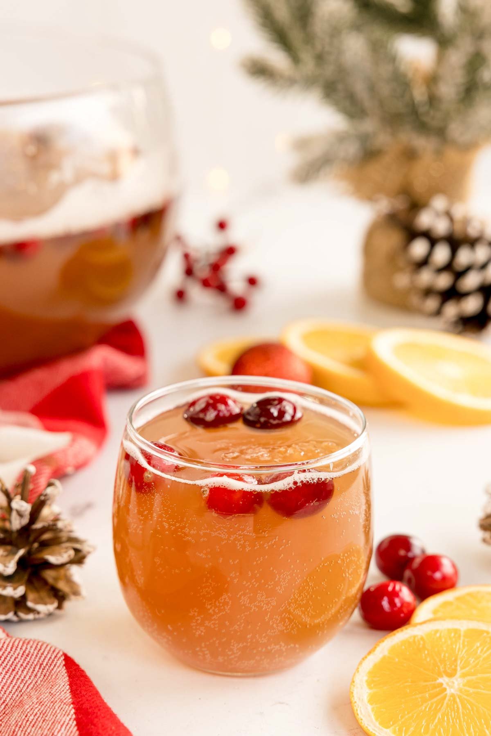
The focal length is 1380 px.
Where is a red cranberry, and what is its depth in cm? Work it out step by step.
Location: (301, 495)
Edges: (268, 500), (333, 491)
Size in pixels = √((333 − 268)² + (500 − 491)²) = 66 px
Physical size ≈ 1.9 cm
Distance = focal length × physical size / size in pixels = 1380 × 1.9 / 66 = 39.7 cm
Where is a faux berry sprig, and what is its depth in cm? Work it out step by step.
Location: (213, 270)
Edges: (181, 235), (246, 306)
Size in pixels = √((246 − 181)² + (306 − 235)²) = 96 px
Physical size ≈ 5.1 cm
Distance = focal length × physical size / size in pixels = 1380 × 5.1 / 96 = 73.3 cm
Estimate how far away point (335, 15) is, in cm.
70.7
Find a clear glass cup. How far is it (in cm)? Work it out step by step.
Location: (248, 553)
Edges: (221, 672), (263, 378)
Size in pixels = √((263 − 221)² + (672 − 378)²) = 297 px
Physical size ≈ 8.7 cm
Distance = focal length × physical size / size in pixels = 1380 × 8.7 / 297 = 40.4 cm
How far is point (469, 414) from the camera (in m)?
0.580
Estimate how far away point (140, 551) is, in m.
0.410
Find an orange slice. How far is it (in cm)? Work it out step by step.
Location: (336, 357)
Edges: (296, 321), (388, 402)
Size in pixels = √((388 − 296)² + (402 − 321)²) = 123 px
Physical size ≈ 5.7 cm
Distance = focal length × physical size / size in pixels = 1380 × 5.7 / 123 = 64.0 cm
